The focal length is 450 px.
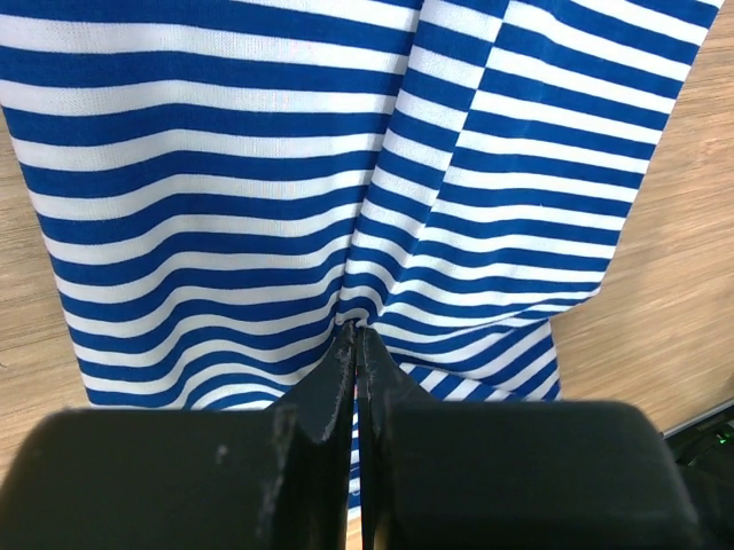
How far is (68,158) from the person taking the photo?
3.42 inches

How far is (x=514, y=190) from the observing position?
139 mm

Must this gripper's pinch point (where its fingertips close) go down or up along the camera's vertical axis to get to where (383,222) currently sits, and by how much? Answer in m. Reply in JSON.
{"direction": "up", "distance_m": 0.034}

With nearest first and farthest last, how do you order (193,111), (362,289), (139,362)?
1. (193,111)
2. (139,362)
3. (362,289)

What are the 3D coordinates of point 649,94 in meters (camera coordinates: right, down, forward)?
(0.086, -0.056, 0.136)

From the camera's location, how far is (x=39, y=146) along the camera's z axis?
0.08 meters

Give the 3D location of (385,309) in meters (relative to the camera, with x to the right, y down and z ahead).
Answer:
(0.006, 0.011, 0.150)

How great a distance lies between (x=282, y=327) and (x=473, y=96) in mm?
83

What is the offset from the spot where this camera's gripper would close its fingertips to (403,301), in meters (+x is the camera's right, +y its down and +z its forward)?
(0.015, -0.010, 0.001)

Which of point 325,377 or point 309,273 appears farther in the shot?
point 309,273

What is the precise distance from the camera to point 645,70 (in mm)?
130

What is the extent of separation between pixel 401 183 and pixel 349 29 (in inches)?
1.55

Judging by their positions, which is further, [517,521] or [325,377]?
[325,377]

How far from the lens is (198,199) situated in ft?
0.35

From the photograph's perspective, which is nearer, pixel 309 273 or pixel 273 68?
pixel 273 68

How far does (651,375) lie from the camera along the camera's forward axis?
0.953 feet

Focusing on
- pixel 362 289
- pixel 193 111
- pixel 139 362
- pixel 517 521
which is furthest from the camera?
pixel 362 289

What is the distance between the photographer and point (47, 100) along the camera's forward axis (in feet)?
0.27

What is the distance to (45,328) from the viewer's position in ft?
0.36

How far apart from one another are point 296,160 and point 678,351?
291 millimetres

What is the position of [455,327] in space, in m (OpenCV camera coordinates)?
(0.031, 0.018, 0.162)

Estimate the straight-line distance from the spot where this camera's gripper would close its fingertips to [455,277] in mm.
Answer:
37

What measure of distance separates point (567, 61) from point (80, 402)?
0.17 meters

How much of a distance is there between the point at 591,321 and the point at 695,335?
11.9 centimetres

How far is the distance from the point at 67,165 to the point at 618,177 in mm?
157

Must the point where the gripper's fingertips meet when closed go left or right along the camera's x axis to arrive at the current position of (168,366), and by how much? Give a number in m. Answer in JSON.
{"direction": "left", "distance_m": 0.052}

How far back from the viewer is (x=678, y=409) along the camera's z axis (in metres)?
0.35
